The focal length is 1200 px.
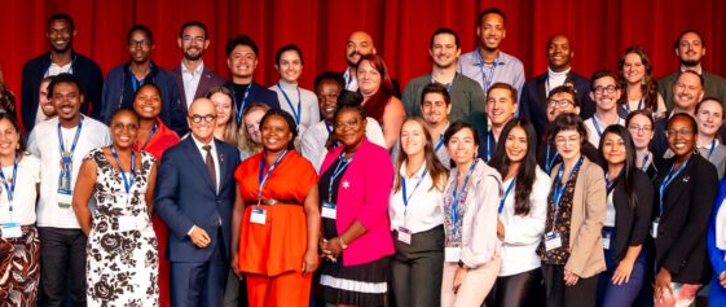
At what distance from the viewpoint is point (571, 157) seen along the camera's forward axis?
5.81m

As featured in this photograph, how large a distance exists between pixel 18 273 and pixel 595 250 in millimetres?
2836

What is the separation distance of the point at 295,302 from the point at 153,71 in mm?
1896

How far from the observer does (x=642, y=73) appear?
6710mm

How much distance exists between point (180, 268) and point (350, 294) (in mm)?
862

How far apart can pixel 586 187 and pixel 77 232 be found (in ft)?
8.34

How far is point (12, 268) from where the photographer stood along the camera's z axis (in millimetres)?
5903

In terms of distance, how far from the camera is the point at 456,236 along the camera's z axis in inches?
230

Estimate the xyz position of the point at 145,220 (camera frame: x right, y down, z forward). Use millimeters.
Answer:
(-1069, 331, 5836)

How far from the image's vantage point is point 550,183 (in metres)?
5.89

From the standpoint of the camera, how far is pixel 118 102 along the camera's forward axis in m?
6.95

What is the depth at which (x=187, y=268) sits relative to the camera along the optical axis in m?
5.95

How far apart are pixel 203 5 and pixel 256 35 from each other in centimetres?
45

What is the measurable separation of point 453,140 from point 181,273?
1.51 m

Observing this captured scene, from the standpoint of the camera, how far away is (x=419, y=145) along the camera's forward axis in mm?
5900

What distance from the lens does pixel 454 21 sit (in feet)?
28.7

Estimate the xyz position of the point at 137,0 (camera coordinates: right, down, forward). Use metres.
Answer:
(-1.65, -1.12, 8.70)

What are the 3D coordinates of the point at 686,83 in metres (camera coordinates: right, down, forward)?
(1.76, -0.38, 6.61)
